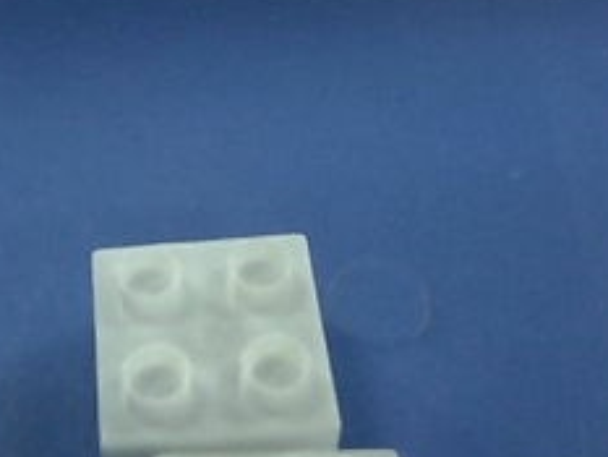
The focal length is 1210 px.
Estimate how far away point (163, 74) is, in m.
0.23
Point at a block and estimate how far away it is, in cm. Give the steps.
Pixel: (204, 327)
Edge pixels: (96, 380), (328, 358)
Size in the image = √((328 - 96)² + (380 - 358)²) = 233 px
True size ≈ 3.2 cm
Depth = focal length × true size / size in the image = 1210 × 3.2 / 233 = 16.6 cm
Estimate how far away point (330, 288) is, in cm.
19.6
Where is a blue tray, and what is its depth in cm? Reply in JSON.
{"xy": [598, 9], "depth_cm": 24.0}
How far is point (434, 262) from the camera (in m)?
0.20
